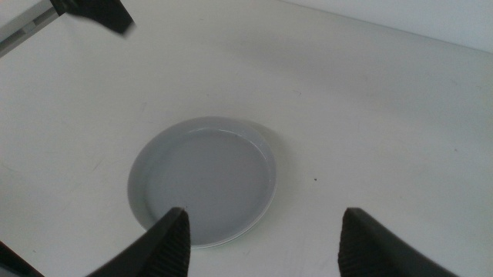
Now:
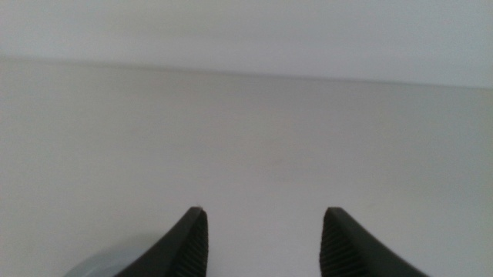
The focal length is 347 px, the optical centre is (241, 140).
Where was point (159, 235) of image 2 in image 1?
[251, 119]
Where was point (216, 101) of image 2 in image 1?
[328, 26]
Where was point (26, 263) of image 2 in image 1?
[137, 111]
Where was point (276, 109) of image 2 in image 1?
[386, 45]
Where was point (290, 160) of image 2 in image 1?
[389, 90]
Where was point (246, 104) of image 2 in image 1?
[357, 34]
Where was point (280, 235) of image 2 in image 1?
[362, 146]
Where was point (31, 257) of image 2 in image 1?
[141, 107]
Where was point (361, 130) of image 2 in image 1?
[470, 81]
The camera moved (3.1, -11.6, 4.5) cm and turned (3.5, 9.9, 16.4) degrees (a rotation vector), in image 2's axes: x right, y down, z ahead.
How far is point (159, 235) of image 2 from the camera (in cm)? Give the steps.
Same point in image 1: (251, 119)
Lens distortion: small
Without the rotation = (251, 119) rotated by (-3.5, -9.9, -16.4) degrees = (188, 146)
Parallax in y = 146 - 235 = -89 px
Pixels from centre = 146 - 140 = 6 px
Depth = (focal length · move down - pixels from centre · move ahead) / parallax = (347 · (-11.6) - 6 · 4.5) / (-89) = (-4025.2 - 27) / (-89) = -4052.2 / (-89) = 45.5 cm
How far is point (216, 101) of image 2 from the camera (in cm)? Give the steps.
Same point in image 1: (328, 26)
Lens distortion: small
Without the rotation = (328, 26) rotated by (-3.5, -9.9, -16.4) degrees = (235, 40)
Parallax in y = 40 - 101 = -61 px
Pixels from centre = 40 - 140 = -100 px
Depth = (focal length · move down - pixels from centre · move ahead) / parallax = (347 · (-11.6) - (-100) · 4.5) / (-61) = (-4025.2 - (-450)) / (-61) = -3575.2 / (-61) = 58.6 cm
